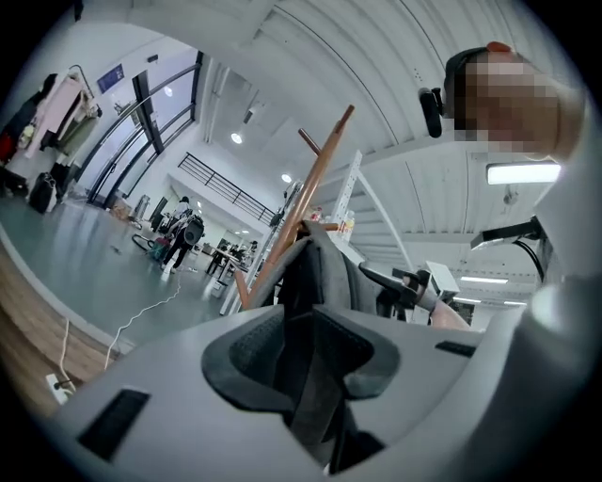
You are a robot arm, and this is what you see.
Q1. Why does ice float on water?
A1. Ice is less dense than liquid water because its molecules are spaced farther apart when frozen.

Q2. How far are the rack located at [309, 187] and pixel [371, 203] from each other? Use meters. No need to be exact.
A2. 0.8 meters

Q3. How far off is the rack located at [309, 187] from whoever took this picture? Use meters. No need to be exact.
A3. 0.3 meters

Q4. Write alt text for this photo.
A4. A fisheye view over a gripper shows a wooden coat stand, a nearby person with a blurred face, and a large room with clothes hanging at the far left.

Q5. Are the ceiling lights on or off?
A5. The ceiling lights are on.

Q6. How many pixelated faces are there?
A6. Just one.

